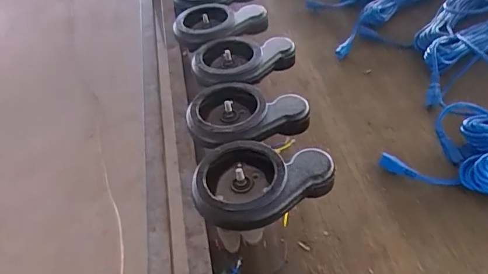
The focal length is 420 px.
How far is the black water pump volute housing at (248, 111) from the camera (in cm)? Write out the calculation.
Edges: (186, 120), (308, 102)
Actual span: about 17.9 cm
Apparent span = sqrt((308 - 186)^2 + (120 - 102)^2) = 123 px
Depth = focal length * actual span / apparent span = 420 * 17.9 / 123 = 61.1 cm
